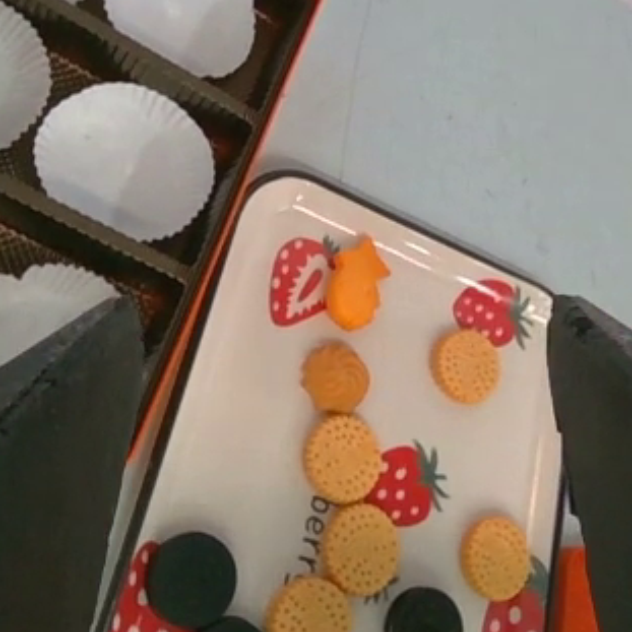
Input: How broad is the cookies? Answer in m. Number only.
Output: 0.046
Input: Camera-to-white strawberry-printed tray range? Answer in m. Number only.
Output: 0.484
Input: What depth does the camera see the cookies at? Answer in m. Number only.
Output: 0.492
